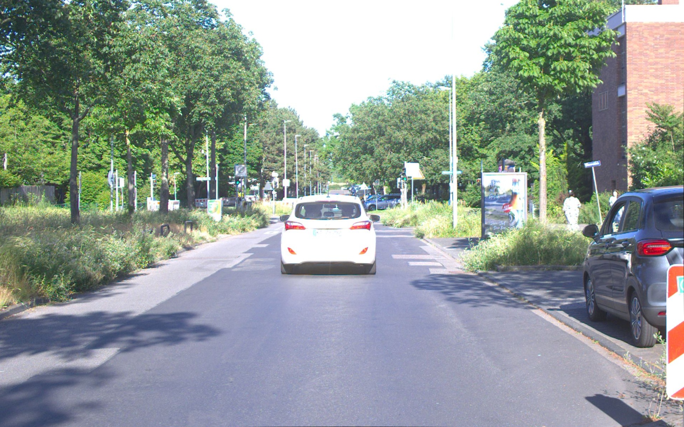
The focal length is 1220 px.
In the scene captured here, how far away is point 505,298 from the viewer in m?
18.2

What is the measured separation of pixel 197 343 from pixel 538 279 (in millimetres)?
10599

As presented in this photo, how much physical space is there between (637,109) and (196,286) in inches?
1630

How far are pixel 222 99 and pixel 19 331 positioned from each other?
3349 cm

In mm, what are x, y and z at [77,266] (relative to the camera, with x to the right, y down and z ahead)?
(-3887, 847, 18113)

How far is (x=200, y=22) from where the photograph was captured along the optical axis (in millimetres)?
50299

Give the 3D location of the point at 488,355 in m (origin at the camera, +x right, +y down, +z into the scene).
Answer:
(1.43, 1.40, 11.72)

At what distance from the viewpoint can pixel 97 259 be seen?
21.0 metres

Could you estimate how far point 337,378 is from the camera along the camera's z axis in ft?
33.4

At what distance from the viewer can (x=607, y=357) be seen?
11738mm

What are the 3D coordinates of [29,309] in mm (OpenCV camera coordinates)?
(-4170, 1339, 16387)

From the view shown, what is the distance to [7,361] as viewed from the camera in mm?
11460

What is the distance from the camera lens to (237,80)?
159 feet

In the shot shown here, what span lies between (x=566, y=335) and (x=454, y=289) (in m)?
6.41

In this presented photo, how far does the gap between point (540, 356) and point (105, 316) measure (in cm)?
647

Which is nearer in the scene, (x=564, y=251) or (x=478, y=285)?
(x=478, y=285)

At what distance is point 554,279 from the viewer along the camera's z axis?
70.8 feet

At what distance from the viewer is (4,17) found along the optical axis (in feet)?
74.2

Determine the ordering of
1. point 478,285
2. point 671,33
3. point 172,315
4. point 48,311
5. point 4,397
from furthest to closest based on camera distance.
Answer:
point 671,33 → point 478,285 → point 48,311 → point 172,315 → point 4,397

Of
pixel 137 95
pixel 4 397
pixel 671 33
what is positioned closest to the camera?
pixel 4 397

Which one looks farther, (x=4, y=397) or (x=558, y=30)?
(x=558, y=30)

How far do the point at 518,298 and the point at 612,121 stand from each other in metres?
47.5
